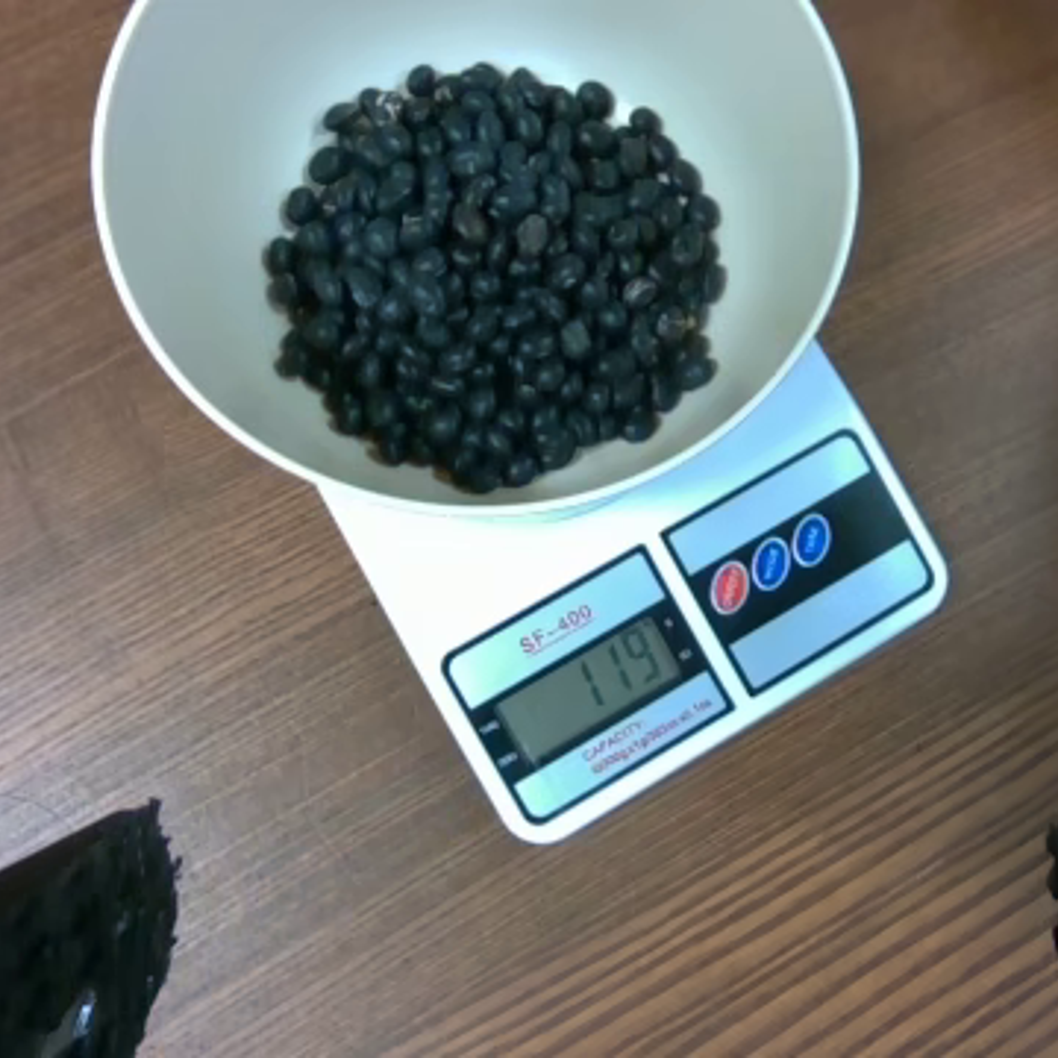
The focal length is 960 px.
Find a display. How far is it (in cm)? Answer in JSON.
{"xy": [624, 665], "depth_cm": 27.8}
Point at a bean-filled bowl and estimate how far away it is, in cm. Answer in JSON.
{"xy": [474, 295], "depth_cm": 25.4}
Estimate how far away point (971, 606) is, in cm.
30.8
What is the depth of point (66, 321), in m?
0.300
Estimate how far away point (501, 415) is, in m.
0.254
